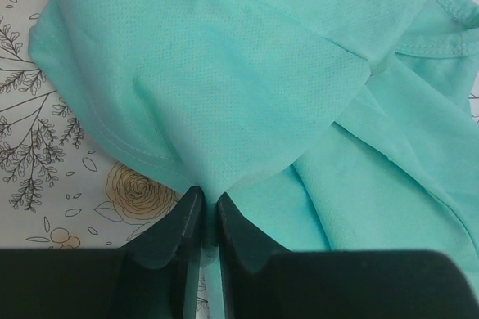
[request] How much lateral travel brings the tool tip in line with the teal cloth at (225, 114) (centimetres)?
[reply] 0.8 centimeters right
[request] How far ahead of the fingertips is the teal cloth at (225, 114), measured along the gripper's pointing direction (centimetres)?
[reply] about 3.0 centimeters
